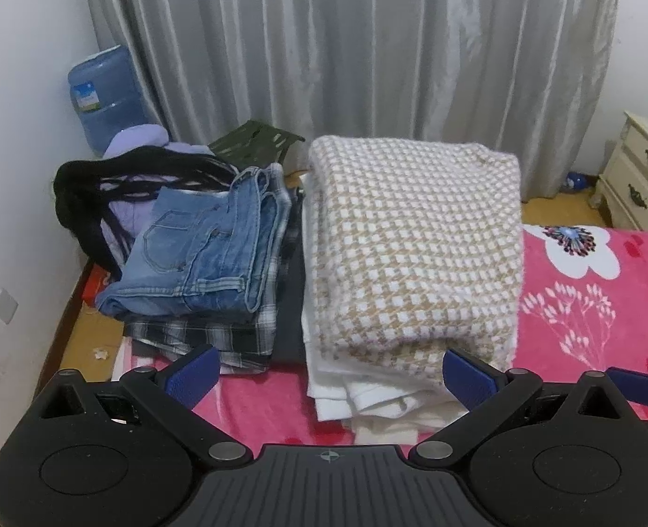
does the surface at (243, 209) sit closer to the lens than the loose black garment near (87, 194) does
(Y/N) Y.
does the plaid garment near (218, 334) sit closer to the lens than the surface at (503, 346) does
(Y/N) N.
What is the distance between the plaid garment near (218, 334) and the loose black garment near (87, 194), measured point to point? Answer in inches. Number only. 23
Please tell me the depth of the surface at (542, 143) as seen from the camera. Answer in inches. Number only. 42
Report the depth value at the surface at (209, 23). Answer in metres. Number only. 0.82
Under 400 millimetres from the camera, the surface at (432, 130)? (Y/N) N.
